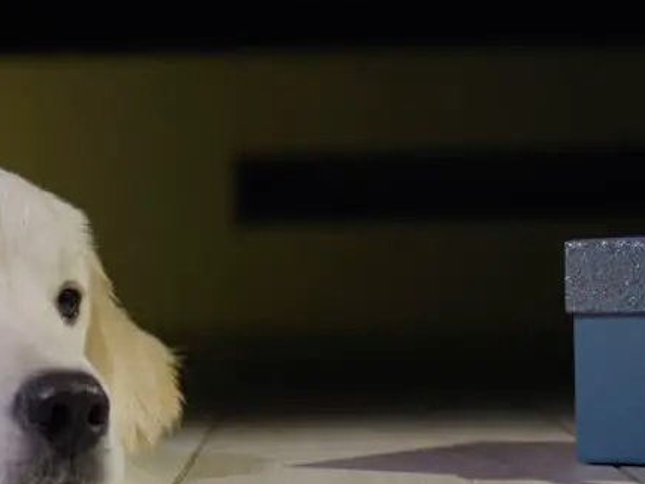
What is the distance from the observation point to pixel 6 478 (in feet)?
6.76

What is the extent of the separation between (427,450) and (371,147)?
11.2ft

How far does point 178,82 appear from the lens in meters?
5.97

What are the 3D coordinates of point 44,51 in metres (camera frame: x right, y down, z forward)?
(-0.84, -0.58, 6.07)

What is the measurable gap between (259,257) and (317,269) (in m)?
0.18

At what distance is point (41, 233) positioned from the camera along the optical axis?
90.5 inches

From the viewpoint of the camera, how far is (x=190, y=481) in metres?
2.29

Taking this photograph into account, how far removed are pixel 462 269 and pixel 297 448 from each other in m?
3.42

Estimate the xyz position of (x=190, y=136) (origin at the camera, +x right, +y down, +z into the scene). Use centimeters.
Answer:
(-39, -31, 598)

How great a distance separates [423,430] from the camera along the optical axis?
9.34ft

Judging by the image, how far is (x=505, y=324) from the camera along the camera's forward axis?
5984mm

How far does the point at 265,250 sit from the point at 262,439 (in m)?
3.25

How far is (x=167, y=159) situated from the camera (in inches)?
236

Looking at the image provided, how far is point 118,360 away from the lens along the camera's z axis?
8.22ft

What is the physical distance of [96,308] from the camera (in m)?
2.47

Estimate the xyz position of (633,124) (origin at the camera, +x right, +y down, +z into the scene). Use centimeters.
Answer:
(91, -34, 595)

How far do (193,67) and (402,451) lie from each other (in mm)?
3511
